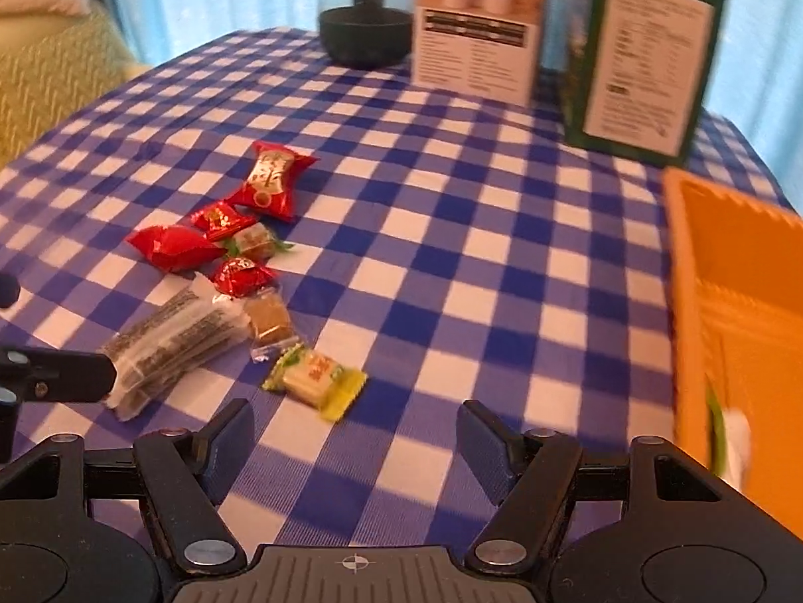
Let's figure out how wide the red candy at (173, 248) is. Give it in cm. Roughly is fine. Something like 3 cm.
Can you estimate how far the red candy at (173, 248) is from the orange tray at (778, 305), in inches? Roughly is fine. They're about 16 in apart.
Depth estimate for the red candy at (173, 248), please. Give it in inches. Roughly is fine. Roughly 11 in from the viewpoint.
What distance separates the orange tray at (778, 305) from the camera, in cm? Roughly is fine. It's roughly 26 cm from the lens.
